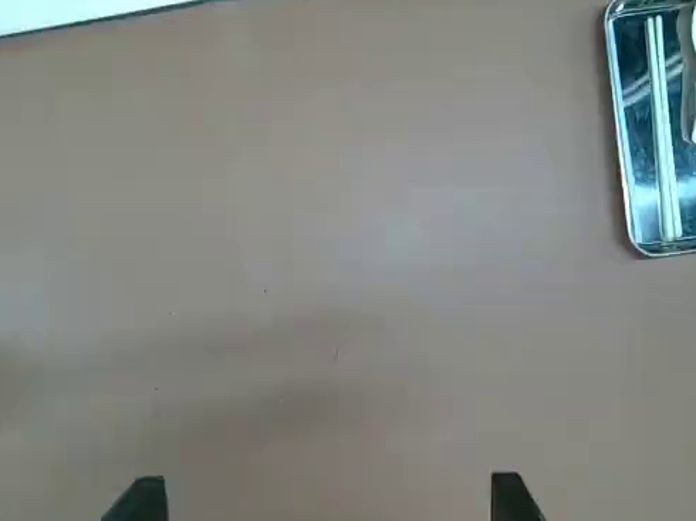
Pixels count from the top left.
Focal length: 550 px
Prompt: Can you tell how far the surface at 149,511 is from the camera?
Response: Approximately 12.6 cm

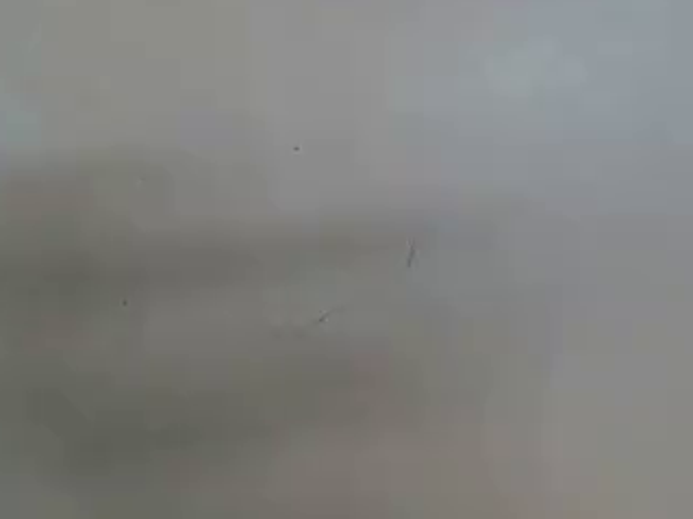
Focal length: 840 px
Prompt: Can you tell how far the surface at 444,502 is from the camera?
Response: Approximately 55.7 cm

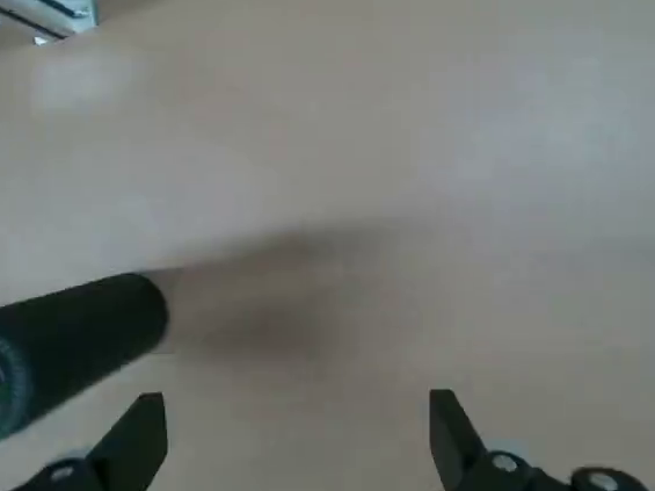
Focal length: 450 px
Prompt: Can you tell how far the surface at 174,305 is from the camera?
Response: Approximately 49.2 cm

